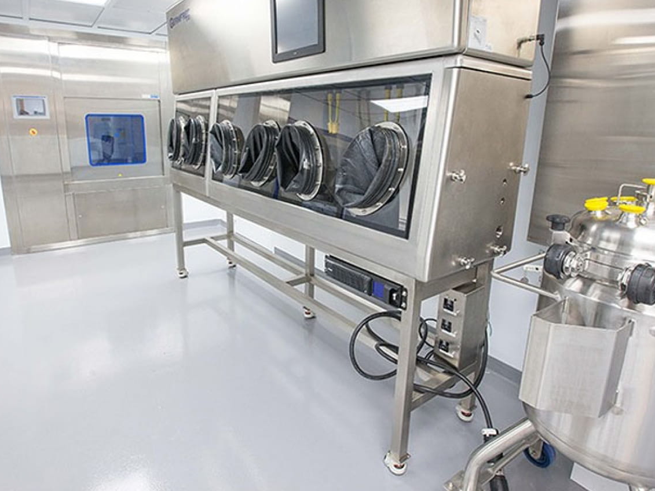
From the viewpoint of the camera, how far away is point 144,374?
245 centimetres

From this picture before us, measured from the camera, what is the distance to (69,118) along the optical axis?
453 centimetres

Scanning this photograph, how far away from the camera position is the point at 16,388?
2294 mm

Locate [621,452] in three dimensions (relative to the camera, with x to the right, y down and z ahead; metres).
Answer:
(0.75, 0.53, 1.08)

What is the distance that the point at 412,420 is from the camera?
211 cm

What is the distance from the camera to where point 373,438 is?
1979mm

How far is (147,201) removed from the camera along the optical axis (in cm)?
518

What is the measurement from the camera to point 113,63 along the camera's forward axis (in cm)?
465

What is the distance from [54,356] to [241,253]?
7.27ft

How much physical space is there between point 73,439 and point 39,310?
1692mm

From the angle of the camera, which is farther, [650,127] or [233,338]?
[233,338]

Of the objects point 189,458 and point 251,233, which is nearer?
point 189,458

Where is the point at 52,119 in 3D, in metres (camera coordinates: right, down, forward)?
(-2.89, -1.33, 4.44)

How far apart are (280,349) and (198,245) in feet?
8.03

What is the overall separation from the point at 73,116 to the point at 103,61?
68cm

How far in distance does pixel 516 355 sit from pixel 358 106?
1633 mm

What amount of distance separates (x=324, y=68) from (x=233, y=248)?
254 centimetres

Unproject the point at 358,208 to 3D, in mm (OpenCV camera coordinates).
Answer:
(121, -147, 1669)

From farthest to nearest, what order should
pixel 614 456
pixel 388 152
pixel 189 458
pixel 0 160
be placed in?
1. pixel 0 160
2. pixel 189 458
3. pixel 388 152
4. pixel 614 456

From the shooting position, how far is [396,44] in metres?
1.46

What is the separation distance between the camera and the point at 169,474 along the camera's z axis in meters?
1.77

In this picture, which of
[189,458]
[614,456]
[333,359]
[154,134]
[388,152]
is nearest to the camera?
[614,456]

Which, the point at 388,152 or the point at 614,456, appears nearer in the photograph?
the point at 614,456
